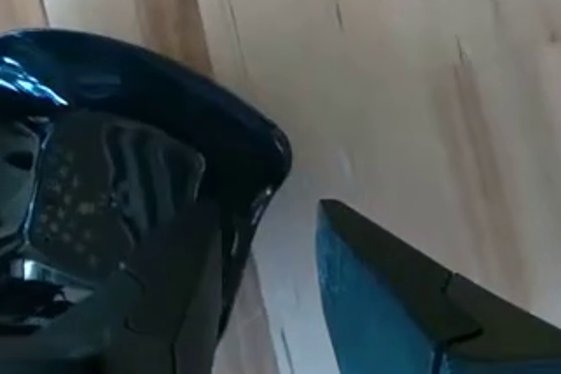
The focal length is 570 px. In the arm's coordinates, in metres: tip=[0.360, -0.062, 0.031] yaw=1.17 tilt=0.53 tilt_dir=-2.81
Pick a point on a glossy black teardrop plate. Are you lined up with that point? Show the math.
Glossy black teardrop plate: pixel (84, 137)
Spot straight below the gripper: (307, 216)
Offset right in the image ≈ -0.044 m
Offset up in the image ≈ 0.018 m
Image right, in the arm's axes = (cos(yaw), sin(yaw)) = (cos(1.17), sin(1.17)) = (0.390, 0.921)
Image up, in the arm's axes = (-sin(yaw), cos(yaw)) = (-0.921, 0.390)
Move = offset right * image right + offset up * image up = -0.044 * (0.390, 0.921) + 0.018 * (-0.921, 0.390) = (-0.034, -0.034) m
Target = tip + move = (0.360, -0.062) + (-0.034, -0.034) = (0.326, -0.096) m
Length of the move = sqrt((-0.034)^2 + (-0.034)^2) = 0.048 m
Lined up (within 0.02 m)? 0.048 >= 0.02, so no
